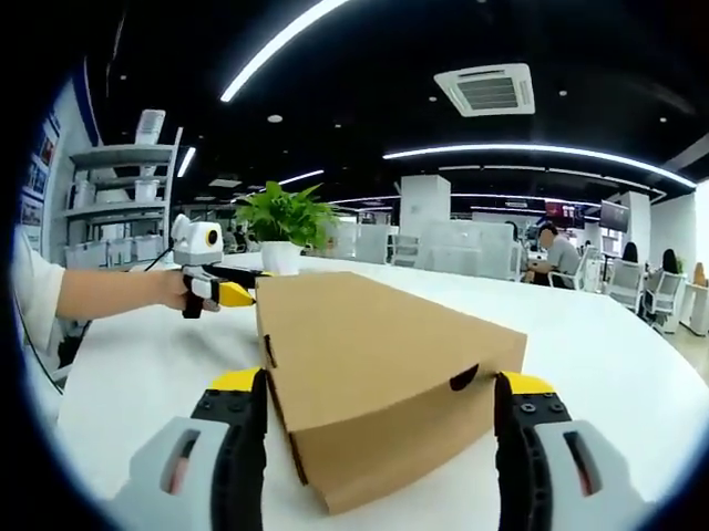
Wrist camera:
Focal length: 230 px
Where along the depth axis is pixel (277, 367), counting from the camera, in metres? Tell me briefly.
About 0.096 m from the camera.
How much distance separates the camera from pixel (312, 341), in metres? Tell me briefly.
The camera is 0.127 m from pixel (312, 341).
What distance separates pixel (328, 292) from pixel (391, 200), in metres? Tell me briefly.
Estimated: 5.333 m.
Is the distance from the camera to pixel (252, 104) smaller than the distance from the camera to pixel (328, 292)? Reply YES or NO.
NO
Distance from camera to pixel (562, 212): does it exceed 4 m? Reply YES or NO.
NO
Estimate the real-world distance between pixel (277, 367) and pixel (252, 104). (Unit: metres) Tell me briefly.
They're about 3.541 m apart.
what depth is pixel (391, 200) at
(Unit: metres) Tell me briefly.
About 5.286 m from the camera.
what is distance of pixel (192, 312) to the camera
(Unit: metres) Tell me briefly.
Approximately 0.280 m.
